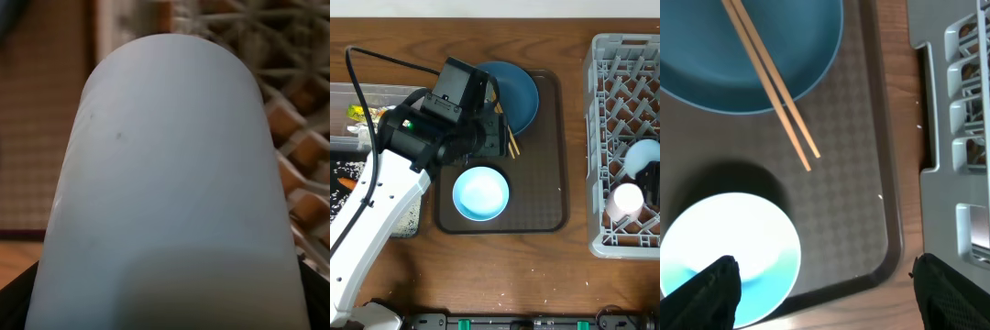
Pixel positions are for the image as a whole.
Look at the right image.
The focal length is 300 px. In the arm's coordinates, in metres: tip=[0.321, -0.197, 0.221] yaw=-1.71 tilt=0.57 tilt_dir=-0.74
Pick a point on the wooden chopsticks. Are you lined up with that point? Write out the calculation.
Wooden chopsticks: at (776, 102)
Where the gripper would land: (752, 203)
Gap right in the picture ≈ 0.017 m
Gap up in the picture ≈ 0.090 m
Picture right, in the arm's axes = (cos(yaw), sin(yaw)) = (cos(-1.71), sin(-1.71)) = (-0.139, -0.990)
Picture up, in the arm's axes = (-sin(yaw), cos(yaw)) = (0.990, -0.139)
Move = gap right × picture right + gap up × picture up = 0.017 × (-0.139, -0.990) + 0.090 × (0.990, -0.139) = (0.087, -0.029) m
New position = tip + move = (0.321, -0.197) + (0.087, -0.029) = (0.408, -0.226) m
Distance to move = √(0.087² + (-0.029)²) = 0.092 m
Lined up (within 0.02 m)? 0.092 ≥ 0.02, so no
